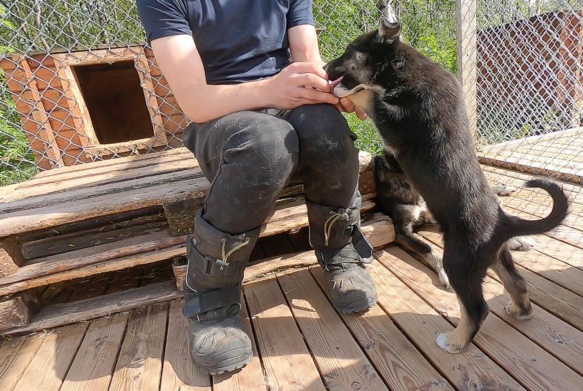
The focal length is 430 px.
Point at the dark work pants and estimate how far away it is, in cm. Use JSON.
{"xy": [273, 162], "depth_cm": 90.6}
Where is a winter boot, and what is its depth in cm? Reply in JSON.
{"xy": [216, 296], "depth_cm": 102.1}
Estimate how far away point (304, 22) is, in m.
1.20
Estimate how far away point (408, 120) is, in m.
1.01
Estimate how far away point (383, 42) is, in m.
1.10
